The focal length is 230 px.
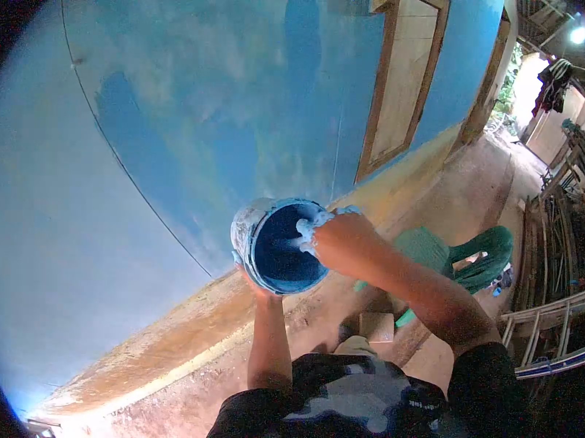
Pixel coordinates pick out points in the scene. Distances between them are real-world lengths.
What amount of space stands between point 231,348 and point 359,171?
1293 mm

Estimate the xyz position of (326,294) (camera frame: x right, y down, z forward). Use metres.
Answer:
(0.232, 0.523, 1.481)

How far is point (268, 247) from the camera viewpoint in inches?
14.49

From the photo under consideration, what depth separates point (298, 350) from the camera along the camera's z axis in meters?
1.224

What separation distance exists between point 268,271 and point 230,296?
0.598 m

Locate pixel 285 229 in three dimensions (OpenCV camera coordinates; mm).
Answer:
(-11, 18, 366)

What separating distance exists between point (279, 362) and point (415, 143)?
1.206m

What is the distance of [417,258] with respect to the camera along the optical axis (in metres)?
0.997

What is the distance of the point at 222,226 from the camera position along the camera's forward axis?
57.9 cm

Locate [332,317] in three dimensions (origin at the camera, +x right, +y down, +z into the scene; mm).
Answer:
(256, 648, 1364)

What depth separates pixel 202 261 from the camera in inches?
25.20

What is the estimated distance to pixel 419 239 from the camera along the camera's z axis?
1.049 metres

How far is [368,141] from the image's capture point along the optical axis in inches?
29.76

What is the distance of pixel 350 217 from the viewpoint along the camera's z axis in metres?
0.286

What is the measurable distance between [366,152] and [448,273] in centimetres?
73.3

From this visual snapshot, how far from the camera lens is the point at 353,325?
1311 mm
